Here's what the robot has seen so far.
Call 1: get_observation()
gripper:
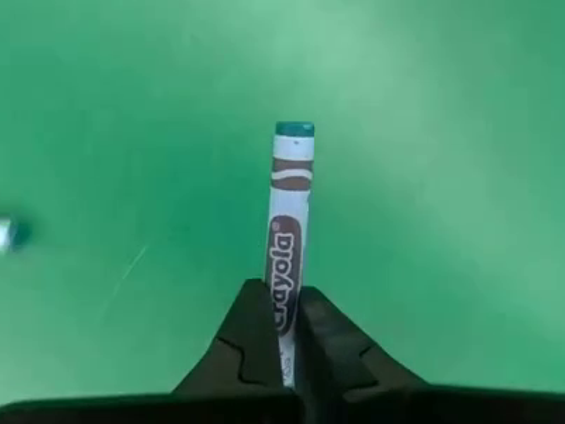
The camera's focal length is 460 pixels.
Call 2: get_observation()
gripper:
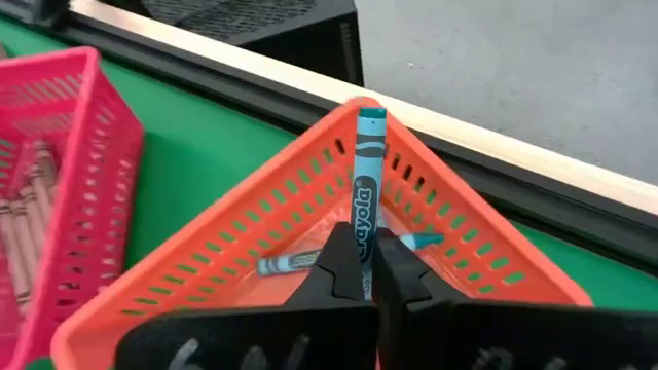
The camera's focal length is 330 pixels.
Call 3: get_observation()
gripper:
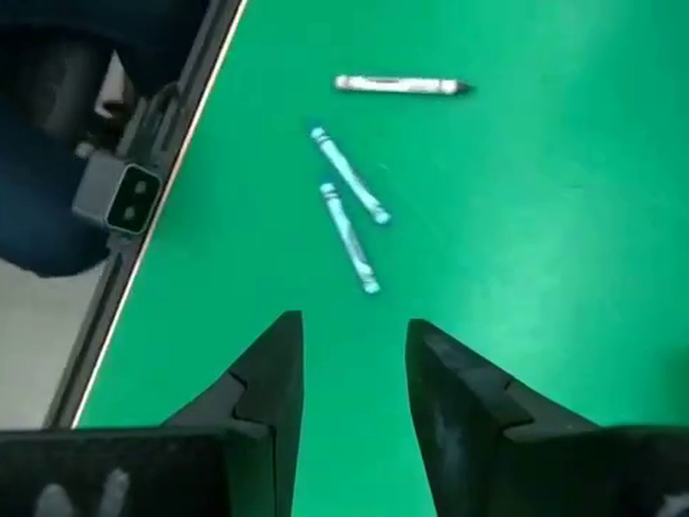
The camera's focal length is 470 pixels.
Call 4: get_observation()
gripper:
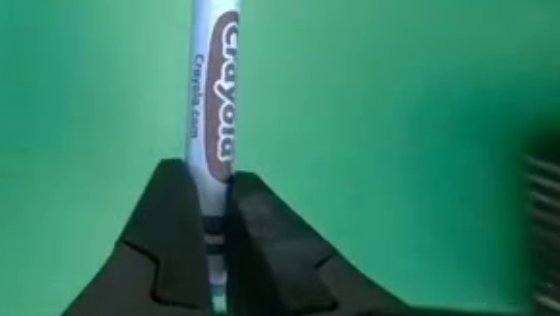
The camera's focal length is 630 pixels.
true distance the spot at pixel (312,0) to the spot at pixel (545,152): 117 millimetres
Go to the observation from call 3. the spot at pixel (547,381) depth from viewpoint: 302 millimetres
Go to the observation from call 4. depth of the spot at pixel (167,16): 196 millimetres
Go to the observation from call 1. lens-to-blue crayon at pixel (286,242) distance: 98 millimetres
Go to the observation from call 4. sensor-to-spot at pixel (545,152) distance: 271 millimetres
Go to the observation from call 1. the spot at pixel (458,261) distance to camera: 158 millimetres
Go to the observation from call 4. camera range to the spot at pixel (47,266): 195 millimetres
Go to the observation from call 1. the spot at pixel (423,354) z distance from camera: 161 millimetres
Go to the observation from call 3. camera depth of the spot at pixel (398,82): 313 millimetres
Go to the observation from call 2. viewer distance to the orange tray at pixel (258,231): 155 millimetres
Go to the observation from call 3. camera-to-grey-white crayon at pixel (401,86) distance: 313 millimetres
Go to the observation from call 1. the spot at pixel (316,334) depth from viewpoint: 77 millimetres
